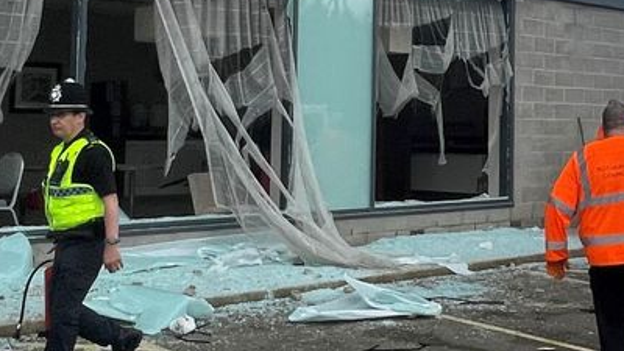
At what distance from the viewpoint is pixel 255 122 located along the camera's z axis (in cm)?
995

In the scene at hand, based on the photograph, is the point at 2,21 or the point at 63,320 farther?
the point at 2,21

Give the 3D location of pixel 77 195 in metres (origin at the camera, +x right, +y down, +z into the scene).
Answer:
(-1.35, 0.12, 4.87)

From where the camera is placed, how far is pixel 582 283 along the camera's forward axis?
31.6ft

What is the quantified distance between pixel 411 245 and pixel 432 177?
473cm

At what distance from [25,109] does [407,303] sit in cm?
770

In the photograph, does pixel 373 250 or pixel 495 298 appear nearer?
pixel 495 298

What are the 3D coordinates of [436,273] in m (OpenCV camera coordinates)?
(1.32, 1.06, 9.58)

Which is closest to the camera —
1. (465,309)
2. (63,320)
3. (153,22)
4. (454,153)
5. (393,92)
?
(63,320)

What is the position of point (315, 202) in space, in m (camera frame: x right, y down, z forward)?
(0.04, 0.29, 9.74)

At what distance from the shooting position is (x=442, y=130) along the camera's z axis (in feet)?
43.2

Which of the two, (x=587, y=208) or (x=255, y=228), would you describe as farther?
(x=255, y=228)

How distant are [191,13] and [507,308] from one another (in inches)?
174

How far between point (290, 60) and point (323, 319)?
149 inches

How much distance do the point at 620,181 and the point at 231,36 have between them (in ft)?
18.6

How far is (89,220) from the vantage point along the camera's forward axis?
4880mm

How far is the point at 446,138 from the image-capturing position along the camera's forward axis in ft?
47.9

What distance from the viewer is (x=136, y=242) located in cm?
886

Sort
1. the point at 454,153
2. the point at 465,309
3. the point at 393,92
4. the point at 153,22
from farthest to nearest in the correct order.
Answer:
1. the point at 454,153
2. the point at 393,92
3. the point at 153,22
4. the point at 465,309

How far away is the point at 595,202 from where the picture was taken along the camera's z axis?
5.04 m

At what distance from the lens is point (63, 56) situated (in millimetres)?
12655

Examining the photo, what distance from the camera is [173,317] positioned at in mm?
6812

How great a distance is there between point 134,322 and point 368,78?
17.4 feet
